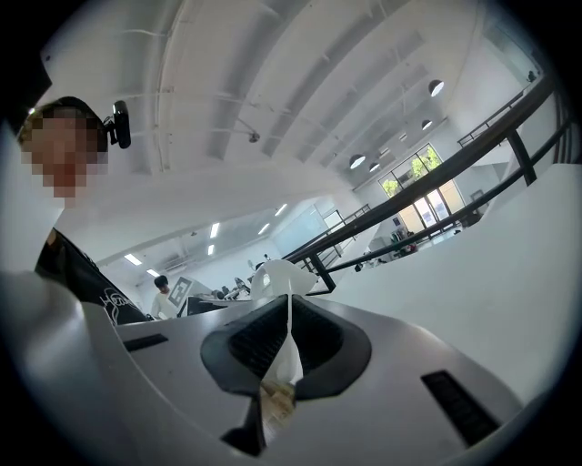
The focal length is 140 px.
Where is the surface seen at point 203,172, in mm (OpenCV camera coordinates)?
(-2075, -1378, 2756)

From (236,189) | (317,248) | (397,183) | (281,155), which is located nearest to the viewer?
(317,248)

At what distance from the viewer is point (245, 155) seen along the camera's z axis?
354.8 cm

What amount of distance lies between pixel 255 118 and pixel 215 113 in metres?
1.005

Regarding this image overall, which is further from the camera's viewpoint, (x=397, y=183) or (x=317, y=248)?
(x=397, y=183)

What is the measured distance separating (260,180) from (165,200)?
2450 mm

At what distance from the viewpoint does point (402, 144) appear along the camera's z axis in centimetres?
462.2

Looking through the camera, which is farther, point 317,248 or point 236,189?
point 236,189

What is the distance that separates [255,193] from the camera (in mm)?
3597

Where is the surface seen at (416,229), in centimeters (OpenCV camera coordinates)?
(660.0, -7.5, 578.2)

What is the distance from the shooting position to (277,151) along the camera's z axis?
13.622 feet

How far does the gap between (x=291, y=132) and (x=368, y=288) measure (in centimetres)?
452.2

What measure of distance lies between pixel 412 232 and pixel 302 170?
21.517ft

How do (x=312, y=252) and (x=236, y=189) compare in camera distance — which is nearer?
(x=312, y=252)

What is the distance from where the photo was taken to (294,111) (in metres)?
2.983

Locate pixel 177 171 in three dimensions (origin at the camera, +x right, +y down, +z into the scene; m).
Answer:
(-2.484, -1.301, 2.349)

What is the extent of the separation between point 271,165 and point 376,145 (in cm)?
516.1

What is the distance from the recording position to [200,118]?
1.930m

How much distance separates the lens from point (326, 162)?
18.656ft

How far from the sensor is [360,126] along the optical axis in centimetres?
428.7

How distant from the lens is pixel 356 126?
429.4 cm

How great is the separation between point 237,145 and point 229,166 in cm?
58.0

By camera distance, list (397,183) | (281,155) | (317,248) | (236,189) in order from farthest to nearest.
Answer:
(397,183)
(281,155)
(236,189)
(317,248)
